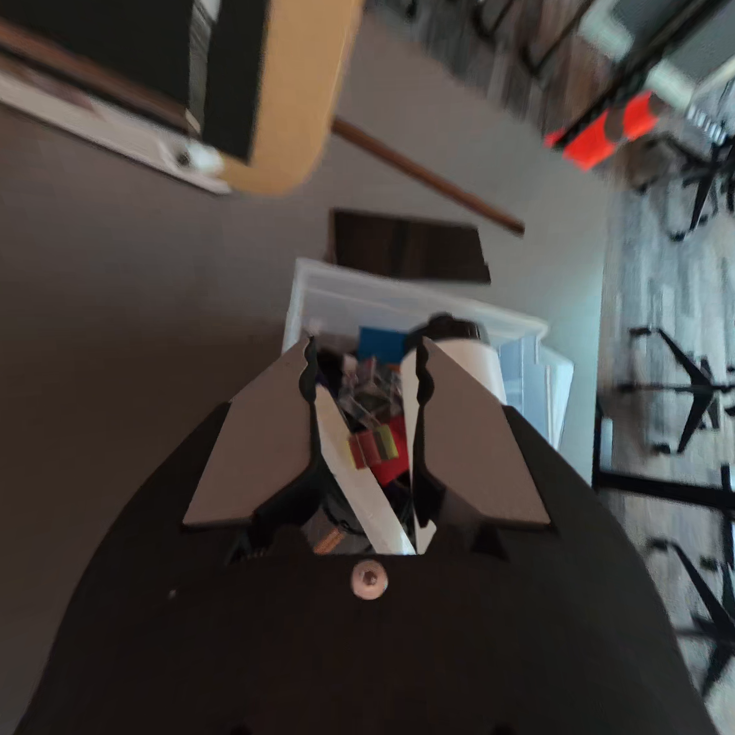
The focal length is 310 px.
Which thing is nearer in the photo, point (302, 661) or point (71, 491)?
point (302, 661)

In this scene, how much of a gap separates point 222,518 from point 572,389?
0.45 m

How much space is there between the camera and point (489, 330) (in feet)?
0.88

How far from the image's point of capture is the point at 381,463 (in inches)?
9.13

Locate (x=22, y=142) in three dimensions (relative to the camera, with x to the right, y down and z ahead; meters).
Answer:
(-0.267, -0.174, 0.238)

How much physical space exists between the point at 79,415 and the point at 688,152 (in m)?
3.13

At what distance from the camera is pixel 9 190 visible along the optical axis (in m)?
0.23

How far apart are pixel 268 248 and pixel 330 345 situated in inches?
4.30

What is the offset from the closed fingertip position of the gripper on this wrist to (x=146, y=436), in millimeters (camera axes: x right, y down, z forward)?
(-171, 68, 87)

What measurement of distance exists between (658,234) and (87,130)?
2.71 meters

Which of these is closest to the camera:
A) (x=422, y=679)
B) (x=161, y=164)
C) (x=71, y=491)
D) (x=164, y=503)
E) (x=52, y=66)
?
(x=422, y=679)

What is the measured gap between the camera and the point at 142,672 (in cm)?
4.0

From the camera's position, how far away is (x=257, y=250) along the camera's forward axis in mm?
290

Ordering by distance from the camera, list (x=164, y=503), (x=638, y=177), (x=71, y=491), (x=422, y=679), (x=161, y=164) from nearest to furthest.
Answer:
1. (x=422, y=679)
2. (x=164, y=503)
3. (x=71, y=491)
4. (x=161, y=164)
5. (x=638, y=177)

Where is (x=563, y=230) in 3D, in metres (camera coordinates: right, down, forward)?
(0.283, -0.198, 0.445)

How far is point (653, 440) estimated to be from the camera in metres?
1.62

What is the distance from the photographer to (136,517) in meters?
0.06

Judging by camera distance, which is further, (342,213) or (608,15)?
(608,15)

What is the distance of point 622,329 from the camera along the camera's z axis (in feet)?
5.45

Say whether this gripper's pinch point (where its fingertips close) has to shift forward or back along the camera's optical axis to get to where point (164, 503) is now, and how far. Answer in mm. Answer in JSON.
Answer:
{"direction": "back", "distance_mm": 88}

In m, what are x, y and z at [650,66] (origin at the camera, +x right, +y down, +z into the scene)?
(0.413, -0.439, 0.450)

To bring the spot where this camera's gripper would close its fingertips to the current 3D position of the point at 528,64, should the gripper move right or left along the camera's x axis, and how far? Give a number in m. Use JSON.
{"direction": "right", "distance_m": 0.898}

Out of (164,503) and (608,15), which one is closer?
(164,503)

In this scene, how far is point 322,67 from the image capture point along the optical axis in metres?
0.17

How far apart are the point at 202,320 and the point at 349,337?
12.9cm

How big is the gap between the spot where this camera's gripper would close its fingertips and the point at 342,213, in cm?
22.9

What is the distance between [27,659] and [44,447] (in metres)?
0.13
